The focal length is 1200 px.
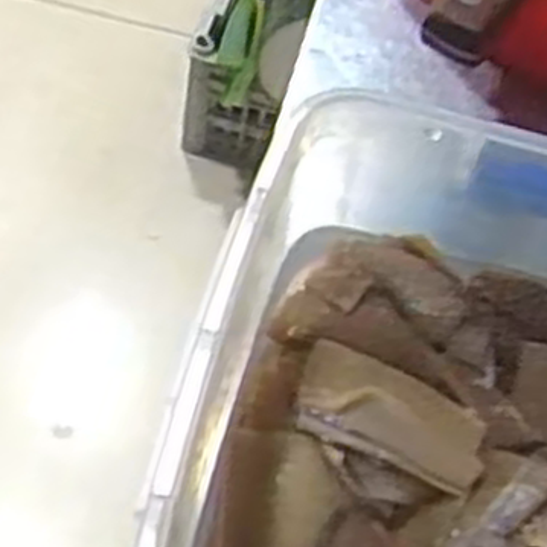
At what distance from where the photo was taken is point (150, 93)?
1.49 metres

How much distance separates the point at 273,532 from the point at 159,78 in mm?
1171

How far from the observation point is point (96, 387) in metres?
1.33

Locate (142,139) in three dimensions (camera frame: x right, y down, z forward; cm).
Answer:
(-15.9, -16.3, 145.2)

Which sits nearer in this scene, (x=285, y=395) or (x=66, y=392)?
(x=285, y=395)

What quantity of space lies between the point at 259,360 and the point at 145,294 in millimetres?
942

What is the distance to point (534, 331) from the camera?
0.44m

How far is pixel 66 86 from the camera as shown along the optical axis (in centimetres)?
151.3

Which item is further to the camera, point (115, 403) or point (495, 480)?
point (115, 403)

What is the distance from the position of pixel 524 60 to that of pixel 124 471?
33.72 inches

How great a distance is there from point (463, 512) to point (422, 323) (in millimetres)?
70

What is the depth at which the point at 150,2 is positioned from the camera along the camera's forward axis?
1.59m

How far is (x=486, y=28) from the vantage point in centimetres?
47.0

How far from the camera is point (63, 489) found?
1.28 meters

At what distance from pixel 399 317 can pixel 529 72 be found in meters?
0.18

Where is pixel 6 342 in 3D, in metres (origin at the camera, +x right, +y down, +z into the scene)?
(-0.296, 0.075, 1.346)

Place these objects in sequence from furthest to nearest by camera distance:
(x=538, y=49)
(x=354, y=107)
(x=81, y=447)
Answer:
1. (x=81, y=447)
2. (x=538, y=49)
3. (x=354, y=107)

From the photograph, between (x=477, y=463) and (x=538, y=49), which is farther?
(x=538, y=49)

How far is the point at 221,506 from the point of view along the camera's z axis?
40.0cm

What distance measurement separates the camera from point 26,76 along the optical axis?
1524 mm

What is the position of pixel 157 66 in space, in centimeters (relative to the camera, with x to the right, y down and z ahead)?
(-14.9, -26.6, 152.8)

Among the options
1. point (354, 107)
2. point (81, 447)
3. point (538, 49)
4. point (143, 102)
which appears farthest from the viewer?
point (143, 102)

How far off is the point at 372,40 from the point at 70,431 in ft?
2.80
